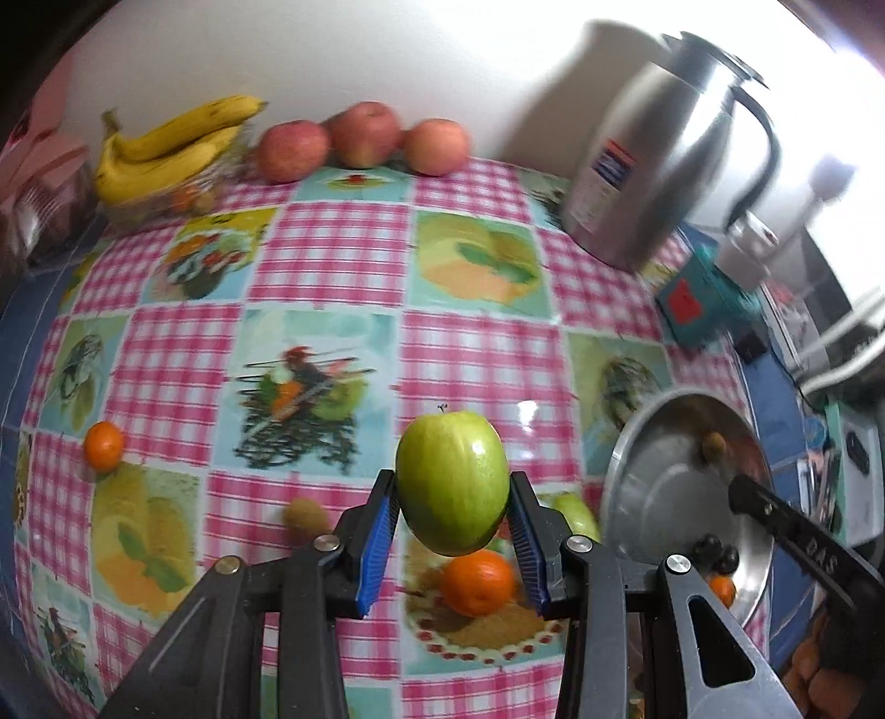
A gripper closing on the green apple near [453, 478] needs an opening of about 35 mm.
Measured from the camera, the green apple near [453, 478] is 97 mm away.
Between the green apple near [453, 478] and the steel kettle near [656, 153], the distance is 302 mm.
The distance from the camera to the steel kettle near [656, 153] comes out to 195 mm.
